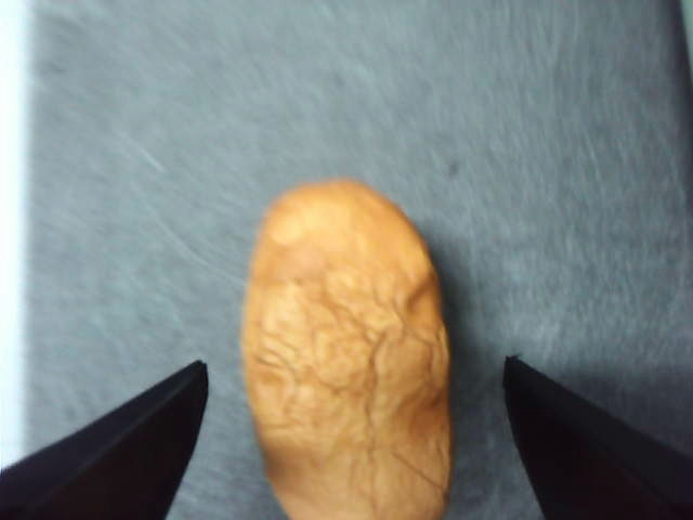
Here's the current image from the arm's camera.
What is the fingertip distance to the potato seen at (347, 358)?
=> 1.3 cm
